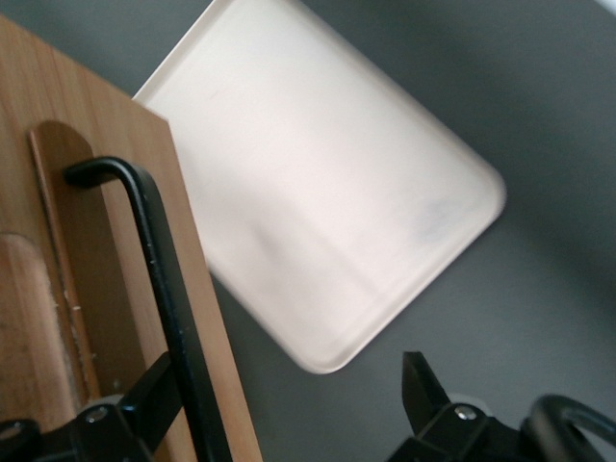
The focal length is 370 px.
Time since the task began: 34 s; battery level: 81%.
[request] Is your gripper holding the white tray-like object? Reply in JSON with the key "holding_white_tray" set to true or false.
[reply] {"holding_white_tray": false}
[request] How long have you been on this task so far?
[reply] 34 seconds
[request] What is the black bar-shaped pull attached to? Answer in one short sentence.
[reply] It is attached to the wooden panel on the left.
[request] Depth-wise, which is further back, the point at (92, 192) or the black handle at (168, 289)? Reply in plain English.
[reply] The more distant is the point at (92, 192).
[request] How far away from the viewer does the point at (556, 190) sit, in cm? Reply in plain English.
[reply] 36.1 centimetres.
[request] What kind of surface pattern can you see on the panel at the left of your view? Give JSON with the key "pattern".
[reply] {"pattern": "wood grain"}
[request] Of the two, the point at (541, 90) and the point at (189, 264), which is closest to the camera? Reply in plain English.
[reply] The point at (189, 264) sits closer.
